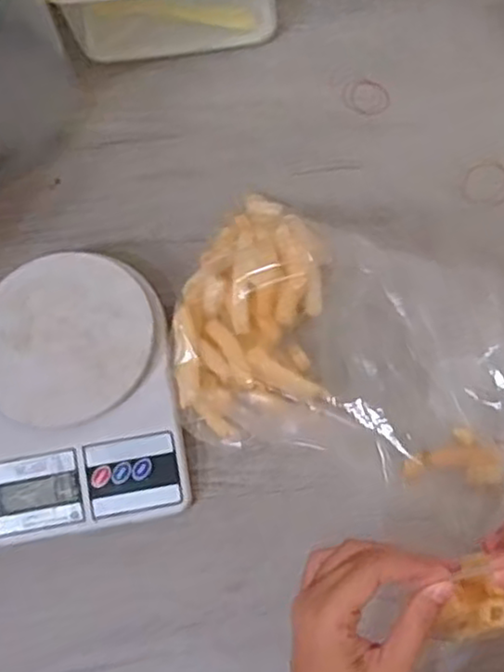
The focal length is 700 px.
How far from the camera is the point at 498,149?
60.0cm

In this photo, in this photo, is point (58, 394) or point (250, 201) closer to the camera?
point (58, 394)

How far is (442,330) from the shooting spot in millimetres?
553

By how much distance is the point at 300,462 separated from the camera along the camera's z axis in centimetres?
53.7

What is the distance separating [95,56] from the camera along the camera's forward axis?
0.66 metres

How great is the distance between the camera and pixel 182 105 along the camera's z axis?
65.4cm

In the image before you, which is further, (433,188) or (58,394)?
(433,188)

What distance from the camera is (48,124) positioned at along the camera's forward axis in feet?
2.15

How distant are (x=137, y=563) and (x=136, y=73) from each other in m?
0.43

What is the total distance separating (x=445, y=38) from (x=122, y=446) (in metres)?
0.46

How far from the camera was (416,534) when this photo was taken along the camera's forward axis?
497 mm

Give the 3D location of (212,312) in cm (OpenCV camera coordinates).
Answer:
(-2.9, -1.8, 55.4)

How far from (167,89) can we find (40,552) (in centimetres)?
41.1

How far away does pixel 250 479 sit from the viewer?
542mm

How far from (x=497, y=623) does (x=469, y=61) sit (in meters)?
0.49

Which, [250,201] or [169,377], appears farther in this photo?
[250,201]

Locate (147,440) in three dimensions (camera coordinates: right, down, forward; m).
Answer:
(-0.077, 0.079, 0.538)

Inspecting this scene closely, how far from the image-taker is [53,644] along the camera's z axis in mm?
529

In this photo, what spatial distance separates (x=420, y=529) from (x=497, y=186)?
29.9 centimetres

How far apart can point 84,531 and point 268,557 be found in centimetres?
13.9

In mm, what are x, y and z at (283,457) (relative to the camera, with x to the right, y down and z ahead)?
(25, 94, 539)
